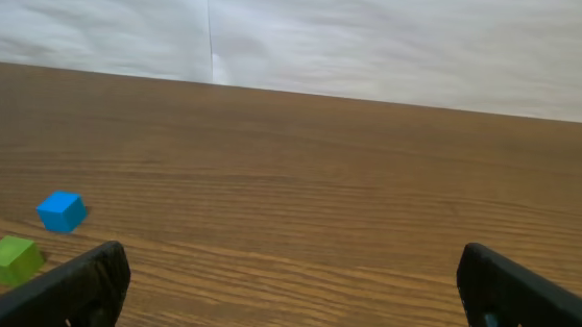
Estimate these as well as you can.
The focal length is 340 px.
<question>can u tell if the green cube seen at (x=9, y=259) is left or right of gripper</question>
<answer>Left.</answer>
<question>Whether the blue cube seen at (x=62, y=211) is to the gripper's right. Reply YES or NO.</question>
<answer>NO.</answer>
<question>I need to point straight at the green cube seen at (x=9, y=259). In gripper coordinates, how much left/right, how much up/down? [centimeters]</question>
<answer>Left by 21.9 centimeters; down by 12.0 centimeters.</answer>
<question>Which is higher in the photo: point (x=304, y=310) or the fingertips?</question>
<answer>The fingertips.</answer>
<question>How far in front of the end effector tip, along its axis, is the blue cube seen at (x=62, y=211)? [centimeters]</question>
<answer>17.3 centimeters.</answer>
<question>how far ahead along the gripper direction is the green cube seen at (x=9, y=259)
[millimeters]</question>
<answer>114 millimeters.</answer>
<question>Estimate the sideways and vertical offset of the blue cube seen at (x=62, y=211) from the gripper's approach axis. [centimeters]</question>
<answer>Left by 21.6 centimeters; down by 12.0 centimeters.</answer>
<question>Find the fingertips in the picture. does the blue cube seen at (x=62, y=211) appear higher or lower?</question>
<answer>Higher.</answer>
